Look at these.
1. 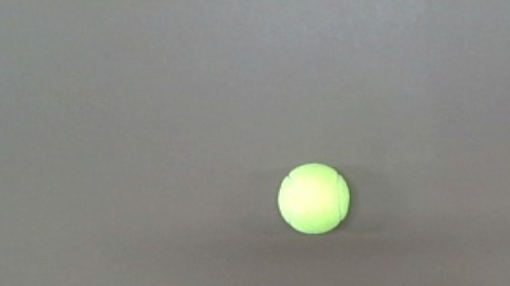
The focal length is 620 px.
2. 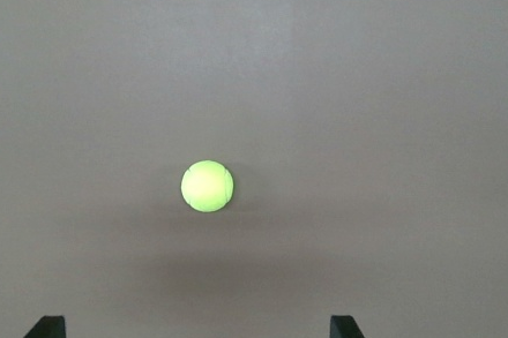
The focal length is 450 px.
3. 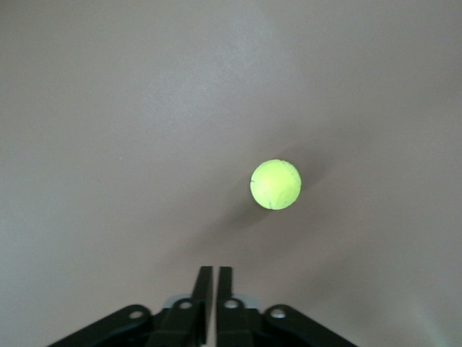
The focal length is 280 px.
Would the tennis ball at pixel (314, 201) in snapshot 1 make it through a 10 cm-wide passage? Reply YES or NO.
YES
